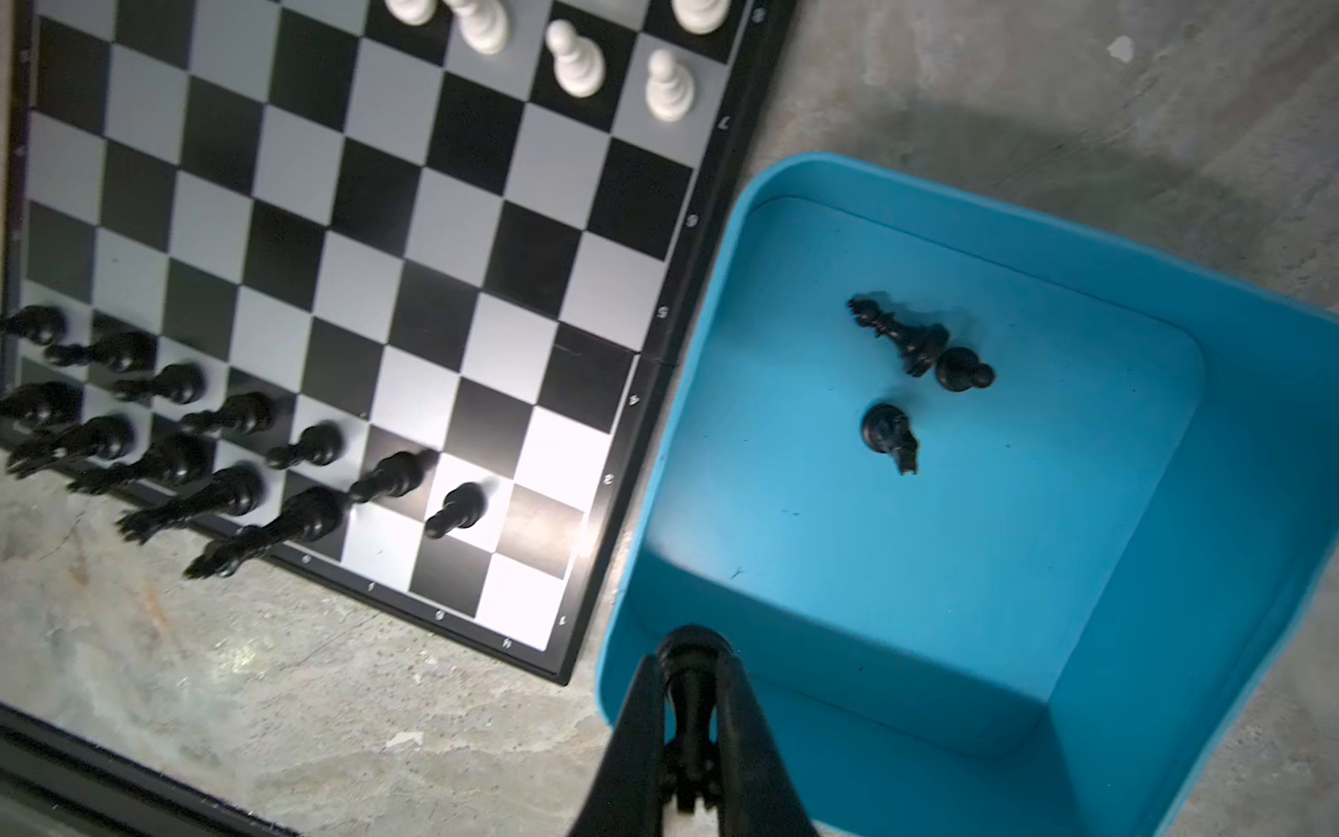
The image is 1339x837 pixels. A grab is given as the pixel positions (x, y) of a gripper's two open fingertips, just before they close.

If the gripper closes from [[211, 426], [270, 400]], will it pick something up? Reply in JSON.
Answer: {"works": true}

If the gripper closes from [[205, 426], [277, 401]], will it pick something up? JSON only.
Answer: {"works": true}

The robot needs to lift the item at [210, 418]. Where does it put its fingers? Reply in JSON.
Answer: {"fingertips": [[225, 379], [259, 450]]}

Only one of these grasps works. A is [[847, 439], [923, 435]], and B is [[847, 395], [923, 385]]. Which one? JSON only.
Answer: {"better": "A", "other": "slips"}

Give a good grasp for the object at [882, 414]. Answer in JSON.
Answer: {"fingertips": [[841, 431], [928, 431]]}

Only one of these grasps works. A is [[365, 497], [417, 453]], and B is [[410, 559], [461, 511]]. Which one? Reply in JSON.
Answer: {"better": "A", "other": "misses"}

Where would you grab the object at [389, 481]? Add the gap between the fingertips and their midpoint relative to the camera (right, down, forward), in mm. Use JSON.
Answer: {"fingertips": [[345, 515], [446, 444]], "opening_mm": 56, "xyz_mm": [-118, 26, 188]}

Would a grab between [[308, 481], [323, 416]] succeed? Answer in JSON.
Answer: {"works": true}

